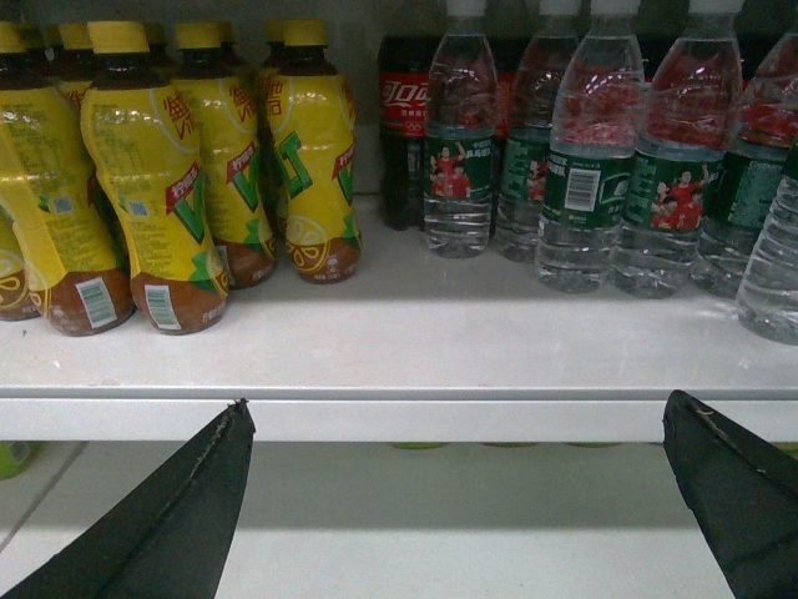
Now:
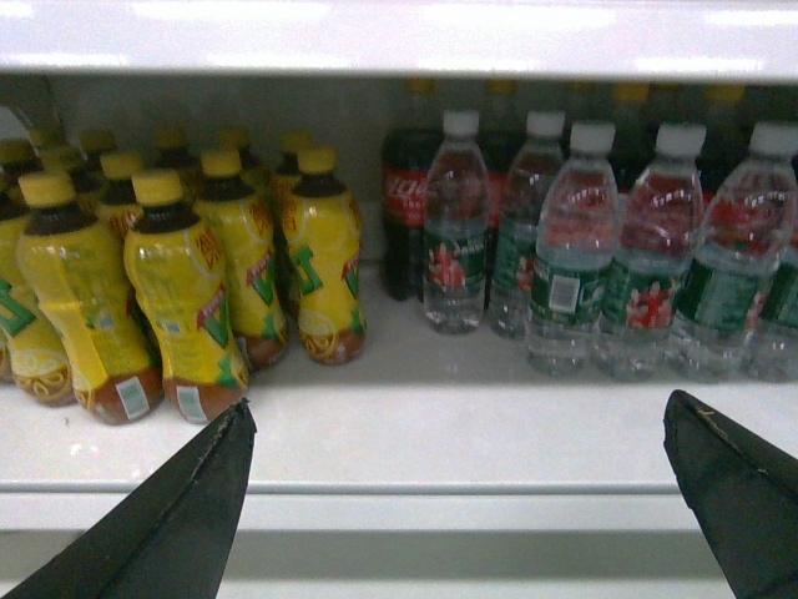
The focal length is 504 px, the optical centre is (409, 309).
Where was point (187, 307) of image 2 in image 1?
[154, 183]
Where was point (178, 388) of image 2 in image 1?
[147, 288]
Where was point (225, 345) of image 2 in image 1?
[200, 239]
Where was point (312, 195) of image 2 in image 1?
[300, 74]
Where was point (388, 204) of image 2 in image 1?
[385, 115]
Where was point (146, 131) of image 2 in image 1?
hidden
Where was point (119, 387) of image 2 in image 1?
[80, 287]
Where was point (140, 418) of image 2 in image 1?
[106, 329]
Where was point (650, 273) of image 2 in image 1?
[680, 160]
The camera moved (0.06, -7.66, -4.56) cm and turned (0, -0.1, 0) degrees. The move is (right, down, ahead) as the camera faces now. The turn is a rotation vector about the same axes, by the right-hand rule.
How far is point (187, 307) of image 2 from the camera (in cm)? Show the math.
Same point in image 1: (154, 183)
Lens distortion: small
Without the rotation = (154, 183) rotated by (0, 0.1, 0) degrees = (155, 183)
Parallax in y = 183 - 307 = -124 px
Pixels from centre = 183 - 309 = -126 px
Depth = (focal length * move down - pixels from centre * move ahead) / parallax = (504 * (-7.66) - (-126) * (-4.56)) / (-124) = (-3860.64 - 574.56) / (-124) = -4435.2 / (-124) = 35.8 cm
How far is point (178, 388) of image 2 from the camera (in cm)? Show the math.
Same point in image 1: (147, 288)
Lens distortion: small
Without the rotation = (147, 288) rotated by (0, 0.1, 0) degrees = (148, 288)
Parallax in y = 288 - 388 = -100 px
Pixels from centre = 288 - 309 = -21 px
Depth = (focal length * move down - pixels from centre * move ahead) / parallax = (504 * (-7.66) - (-21) * (-4.56)) / (-100) = (-3860.64 - 95.76) / (-100) = -3956.4 / (-100) = 39.6 cm
